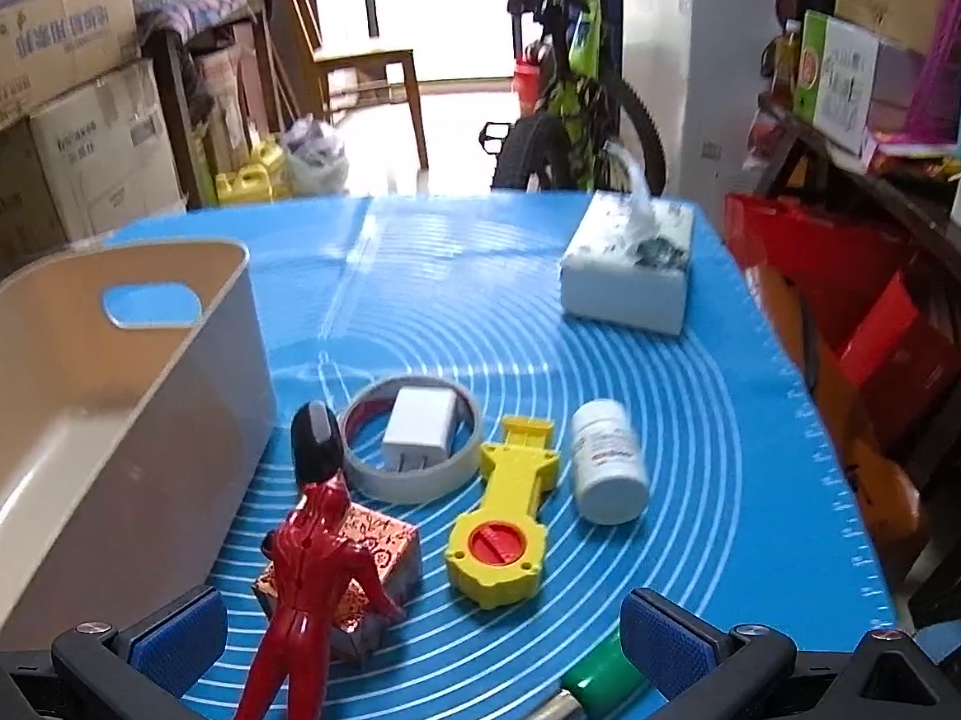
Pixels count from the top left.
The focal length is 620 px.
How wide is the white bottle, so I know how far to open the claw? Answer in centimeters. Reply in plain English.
I'd say 3.7cm.
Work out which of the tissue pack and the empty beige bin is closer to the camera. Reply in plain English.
The nearer one is the empty beige bin.
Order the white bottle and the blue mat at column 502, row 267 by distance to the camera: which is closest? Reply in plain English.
That would be the white bottle.
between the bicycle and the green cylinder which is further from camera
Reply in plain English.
The bicycle sits farther back.
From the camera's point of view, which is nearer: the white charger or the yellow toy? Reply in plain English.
The yellow toy sits closer.
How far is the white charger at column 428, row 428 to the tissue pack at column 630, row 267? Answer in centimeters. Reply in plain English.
I'd say 18.8cm.
